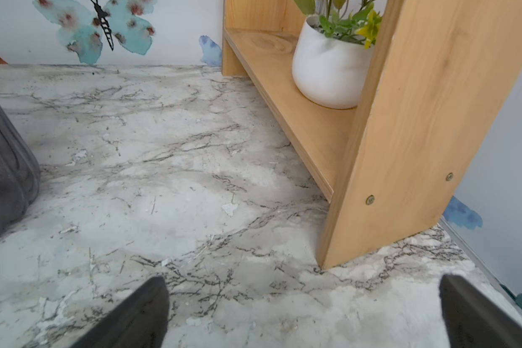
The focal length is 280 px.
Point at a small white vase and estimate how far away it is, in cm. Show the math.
Position in the image: (330, 61)
Opposite edges: (317, 103), (338, 40)
Apparent span = sqrt((338 - 317)^2 + (103 - 40)^2) = 66 px
Real span ≈ 6.6 cm
Distance = focal length * real span / apparent span = 280 * 6.6 / 66 = 28.0 cm
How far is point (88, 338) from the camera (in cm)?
6.7
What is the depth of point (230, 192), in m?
0.287
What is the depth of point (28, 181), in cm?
21.7
